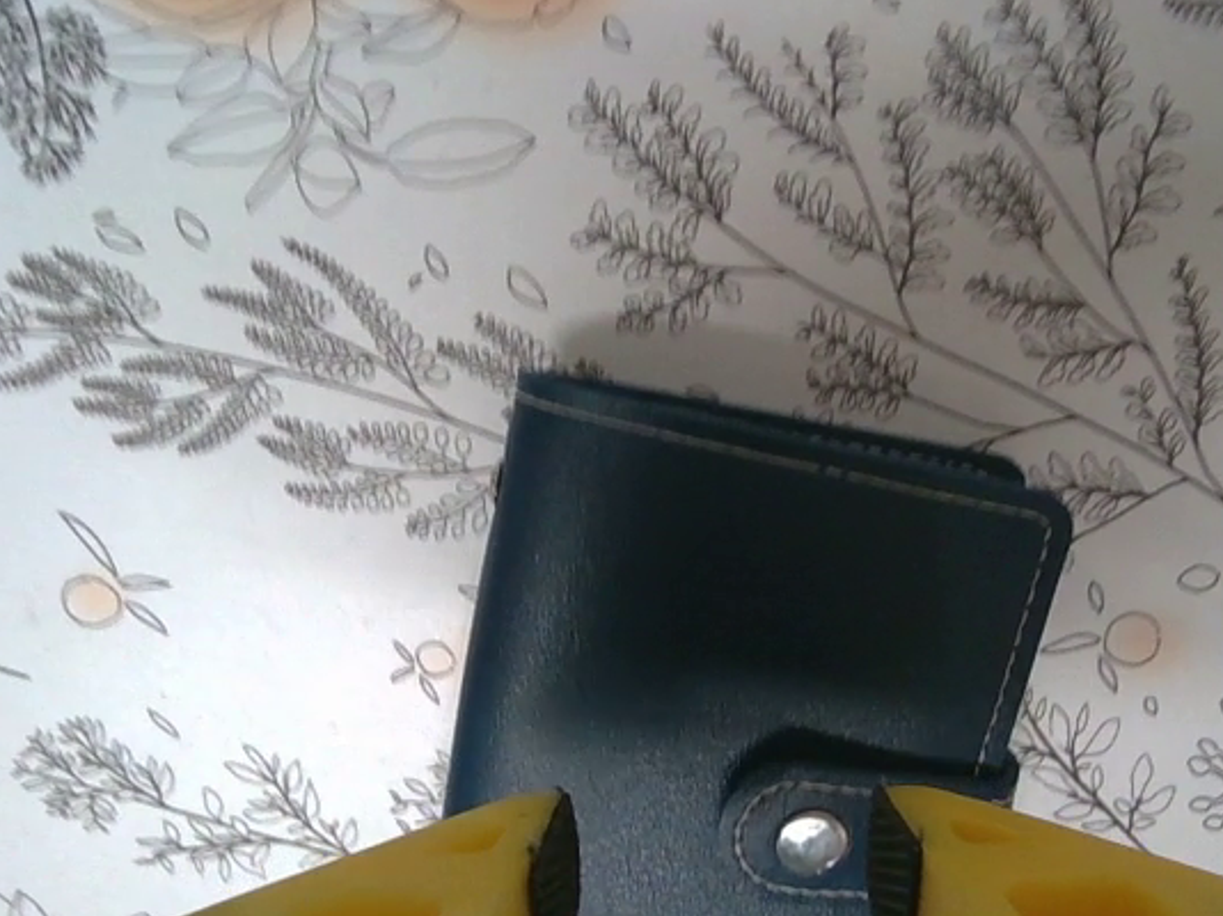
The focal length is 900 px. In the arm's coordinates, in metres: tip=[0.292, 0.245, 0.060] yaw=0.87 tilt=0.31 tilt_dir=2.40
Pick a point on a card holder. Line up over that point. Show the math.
Card holder: pixel (754, 605)
Going straight down, the gripper lands at: (720, 738)
Gap right in the picture ≈ 0.004 m
Gap up in the picture ≈ 0.018 m
Picture right, in the arm's axes = (cos(yaw), sin(yaw)) = (cos(0.87), sin(0.87)) = (0.645, 0.764)
Picture up, in the arm's axes = (-sin(yaw), cos(yaw)) = (-0.764, 0.645)
Move = gap right × picture right + gap up × picture up = 0.004 × (0.645, 0.764) + 0.018 × (-0.764, 0.645) = (-0.011, 0.015) m
Goal = tip + move = (0.292, 0.245) + (-0.011, 0.015) = (0.281, 0.260) m
Length of the move = √((-0.011)² + 0.015²) = 0.019 m
Already lined up (within 0.02 m)? 0.019 < 0.02, so yes
